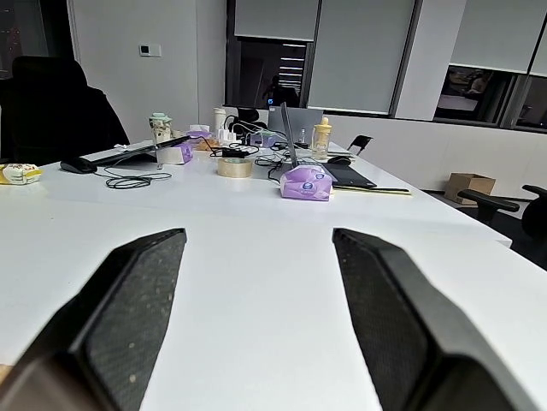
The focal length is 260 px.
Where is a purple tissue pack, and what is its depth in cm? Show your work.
Pixel: (306, 181)
Edge pixels: (280, 183), (332, 183)
Size in the image = 332 − 280 = 52 px
Physical size ≈ 12.5 cm
Distance from the camera = focal length × physical size ÷ size in the image = 260 × 12.5 ÷ 52 = 62.5 cm
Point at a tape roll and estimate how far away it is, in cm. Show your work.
Pixel: (231, 167)
Edge pixels: (218, 168), (251, 168)
Size in the image = 251 − 218 = 33 px
Physical size ≈ 10.4 cm
Distance from the camera = focal length × physical size ÷ size in the image = 260 × 10.4 ÷ 33 = 81.9 cm
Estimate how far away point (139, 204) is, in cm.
53.7
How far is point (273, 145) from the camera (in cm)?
142.3
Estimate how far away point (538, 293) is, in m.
0.346
